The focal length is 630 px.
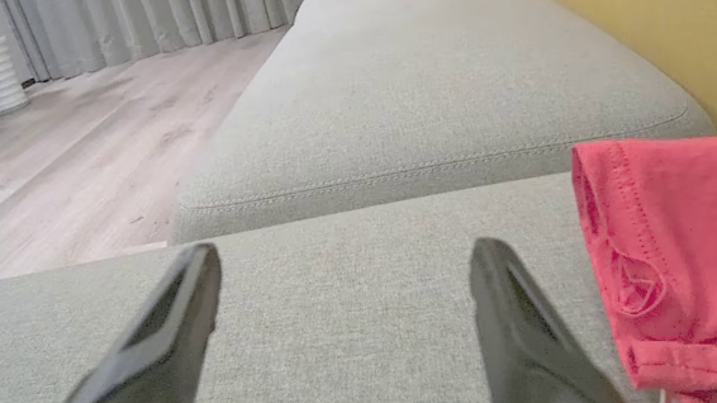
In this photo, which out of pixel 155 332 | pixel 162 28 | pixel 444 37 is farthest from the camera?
pixel 162 28

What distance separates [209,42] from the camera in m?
3.736

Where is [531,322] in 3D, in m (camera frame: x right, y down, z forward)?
(0.025, 0.017, 0.090)

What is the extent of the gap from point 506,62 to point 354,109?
185mm

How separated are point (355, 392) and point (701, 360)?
129mm

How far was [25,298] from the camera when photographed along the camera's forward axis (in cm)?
42.4

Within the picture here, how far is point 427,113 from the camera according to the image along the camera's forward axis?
2.097ft

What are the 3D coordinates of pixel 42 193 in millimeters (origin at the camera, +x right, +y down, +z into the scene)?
(-954, -25, 1850)

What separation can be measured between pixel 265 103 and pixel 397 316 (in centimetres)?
54.7

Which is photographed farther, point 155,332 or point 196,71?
point 196,71

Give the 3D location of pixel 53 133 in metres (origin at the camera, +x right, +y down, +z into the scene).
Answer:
(-1.258, -0.280, 2.536)

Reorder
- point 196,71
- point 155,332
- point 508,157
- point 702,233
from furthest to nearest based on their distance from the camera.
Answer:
point 196,71, point 508,157, point 702,233, point 155,332

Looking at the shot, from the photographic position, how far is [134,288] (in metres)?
0.400

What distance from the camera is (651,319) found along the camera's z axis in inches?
8.55

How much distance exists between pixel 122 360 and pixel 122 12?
4021 millimetres

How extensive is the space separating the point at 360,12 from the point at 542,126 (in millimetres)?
733

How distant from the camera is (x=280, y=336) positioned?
306 millimetres

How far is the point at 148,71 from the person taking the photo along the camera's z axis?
330.4 cm

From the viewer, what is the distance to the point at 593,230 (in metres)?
0.273

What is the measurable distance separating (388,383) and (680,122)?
1.464 ft

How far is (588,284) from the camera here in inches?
11.66

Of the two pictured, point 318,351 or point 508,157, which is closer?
point 318,351

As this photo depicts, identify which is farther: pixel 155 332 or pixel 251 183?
pixel 251 183
